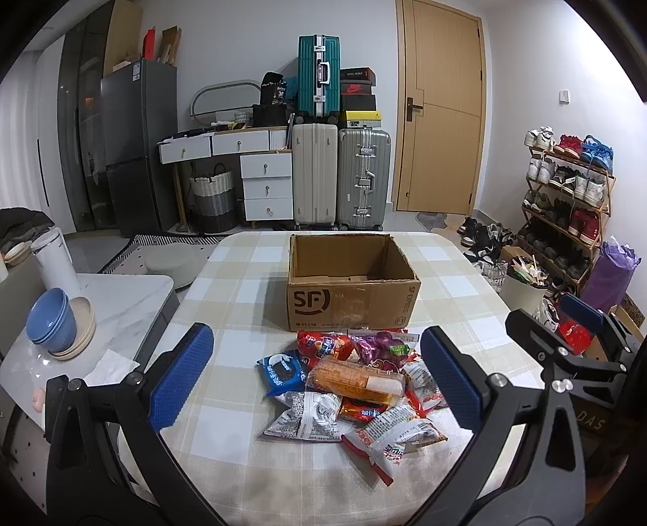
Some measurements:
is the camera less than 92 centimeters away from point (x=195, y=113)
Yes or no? no
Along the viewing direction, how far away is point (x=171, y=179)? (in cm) Depth: 215.6 centimeters.
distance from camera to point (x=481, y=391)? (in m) It's 0.060 meters away.
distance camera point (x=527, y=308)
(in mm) I'd say 1047 millimeters.
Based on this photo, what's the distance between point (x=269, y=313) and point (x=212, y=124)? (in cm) Looks like 207.1 centimeters.
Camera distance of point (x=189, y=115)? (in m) Roughly 2.123 meters from the viewpoint.
